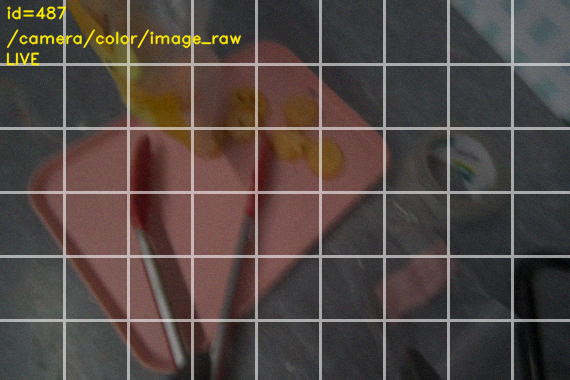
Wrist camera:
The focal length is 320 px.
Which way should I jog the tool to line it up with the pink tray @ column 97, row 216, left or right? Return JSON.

{"answer": "left"}

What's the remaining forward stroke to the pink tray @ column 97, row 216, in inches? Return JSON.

{"answer_in": 7.3}

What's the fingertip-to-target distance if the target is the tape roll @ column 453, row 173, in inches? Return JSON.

{"answer_in": 13.2}

